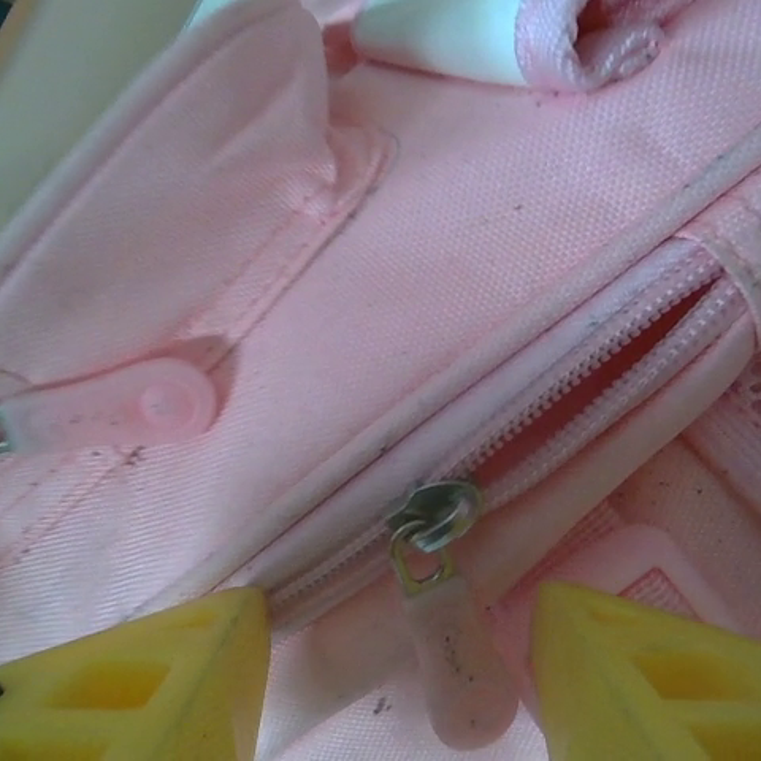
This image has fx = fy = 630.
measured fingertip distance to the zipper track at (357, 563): 0.01m
